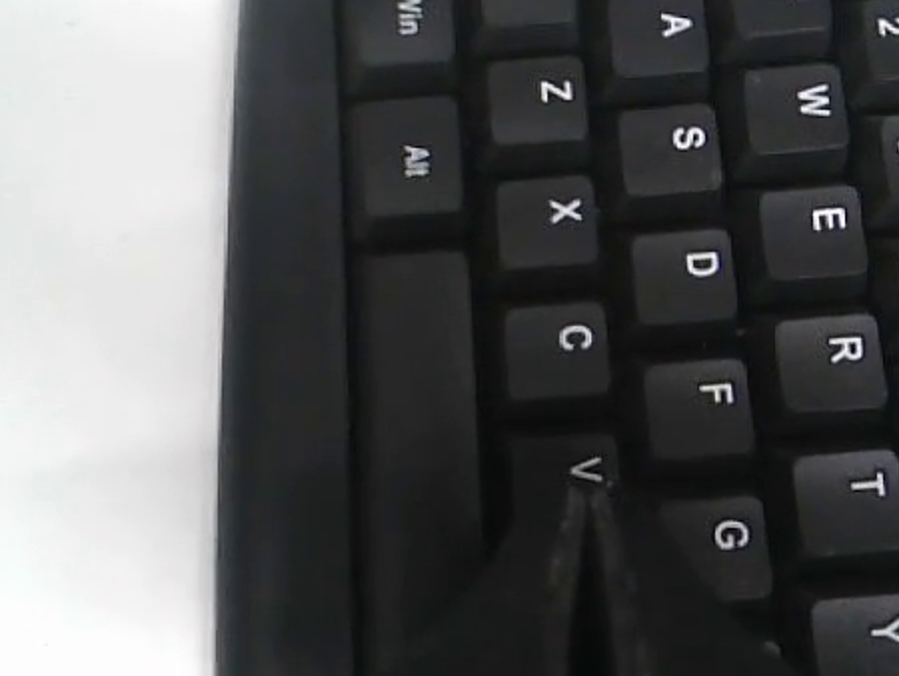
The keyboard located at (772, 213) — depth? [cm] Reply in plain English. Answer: About 14 cm.
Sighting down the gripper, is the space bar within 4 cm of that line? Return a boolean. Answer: true
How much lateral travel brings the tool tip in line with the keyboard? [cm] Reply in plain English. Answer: 3 cm right or so.
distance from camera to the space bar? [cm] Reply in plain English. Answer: Maybe 13 cm.
